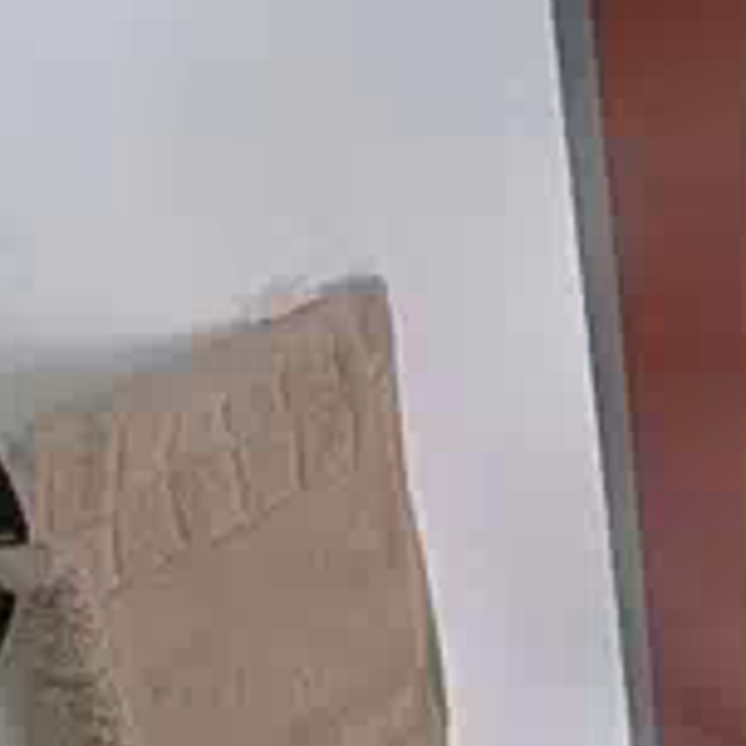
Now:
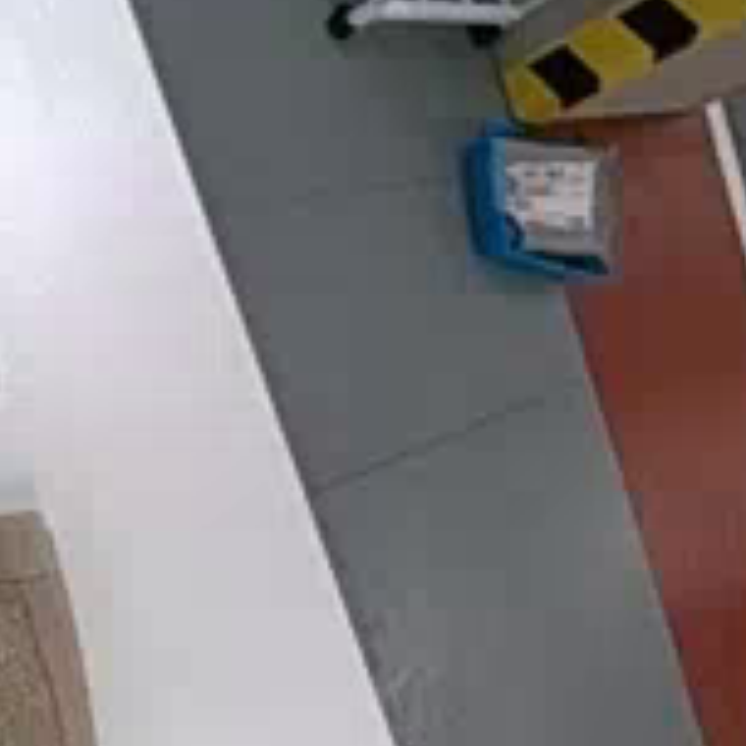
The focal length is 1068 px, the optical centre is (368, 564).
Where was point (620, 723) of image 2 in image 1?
hidden
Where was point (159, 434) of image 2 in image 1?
[521, 268]
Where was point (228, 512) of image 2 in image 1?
[544, 320]
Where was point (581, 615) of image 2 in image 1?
hidden
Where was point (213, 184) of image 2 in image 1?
out of view
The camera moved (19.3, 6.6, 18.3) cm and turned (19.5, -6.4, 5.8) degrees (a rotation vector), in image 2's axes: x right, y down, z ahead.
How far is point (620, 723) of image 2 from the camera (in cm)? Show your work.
Same point in image 1: hidden, so can't triangulate
Estimated depth ~ 194.5 cm
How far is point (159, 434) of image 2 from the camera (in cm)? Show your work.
Same point in image 1: (521, 268)
Lens distortion: small
With the camera's turn undone = (521, 268) rotated by (-19.5, 6.4, -5.8) degrees = (626, 617)
Parallax in x = 626 - 159 = 467 px
Pixels from centre = 626 - 368 = 258 px
Depth = (focal length * move right - pixels from centre * move ahead) / parallax = (1068 * 19.3 - 258 * 18.3) / 467 = (20612.4 - 4721.4) / 467 = 15891 / 467 = 34.0 cm
